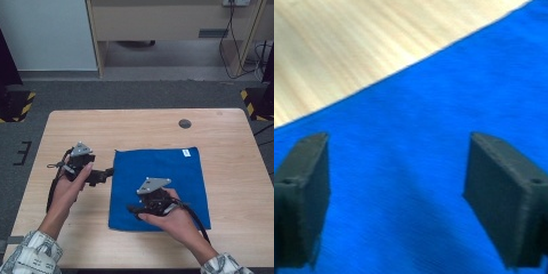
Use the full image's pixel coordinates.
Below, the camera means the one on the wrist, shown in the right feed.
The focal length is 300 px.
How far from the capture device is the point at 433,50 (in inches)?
8.18

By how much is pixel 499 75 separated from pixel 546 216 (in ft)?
0.446

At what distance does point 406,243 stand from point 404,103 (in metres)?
0.082

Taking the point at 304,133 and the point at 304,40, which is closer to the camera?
the point at 304,133

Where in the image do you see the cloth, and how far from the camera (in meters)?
(465, 95), 0.185 meters

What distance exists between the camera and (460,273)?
0.430 ft

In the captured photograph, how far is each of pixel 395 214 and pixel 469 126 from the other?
0.067 meters

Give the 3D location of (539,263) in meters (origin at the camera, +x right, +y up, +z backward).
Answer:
(0.032, -0.032, -0.078)

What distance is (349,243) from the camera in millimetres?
134

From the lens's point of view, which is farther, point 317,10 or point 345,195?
point 317,10

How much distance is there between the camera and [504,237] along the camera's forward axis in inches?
3.23

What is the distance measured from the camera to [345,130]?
0.167 m

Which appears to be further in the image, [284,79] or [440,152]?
[284,79]

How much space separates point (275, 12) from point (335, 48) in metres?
0.070

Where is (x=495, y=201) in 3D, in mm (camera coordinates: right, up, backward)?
(23, -18, -86)

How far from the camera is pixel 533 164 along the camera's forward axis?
0.272 ft

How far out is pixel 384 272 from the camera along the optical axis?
0.129 meters

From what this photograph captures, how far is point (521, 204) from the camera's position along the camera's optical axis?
7.4 centimetres
